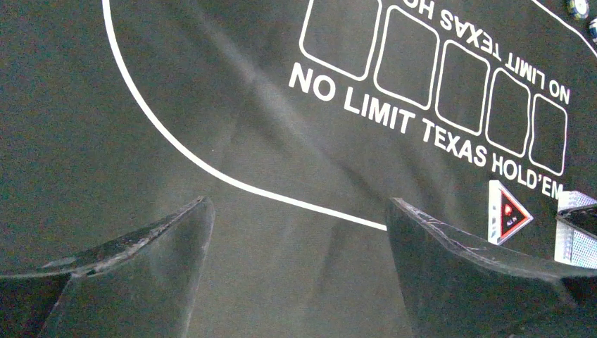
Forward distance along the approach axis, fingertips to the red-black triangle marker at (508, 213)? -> 9.1 cm ahead.
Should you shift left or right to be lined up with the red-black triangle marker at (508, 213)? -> Should be right.
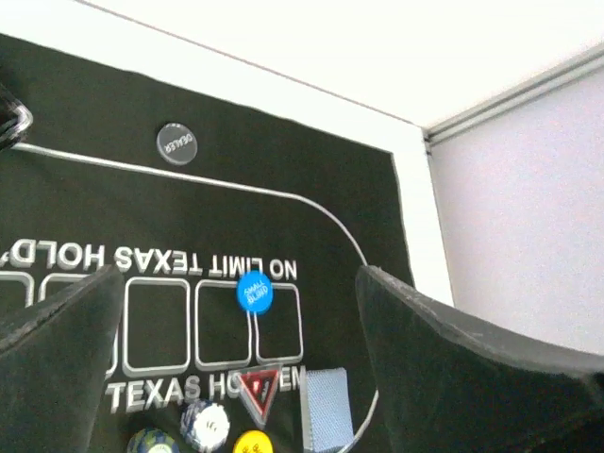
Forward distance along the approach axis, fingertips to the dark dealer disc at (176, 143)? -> 31.0 cm ahead.
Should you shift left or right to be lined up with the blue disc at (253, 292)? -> Should be right.
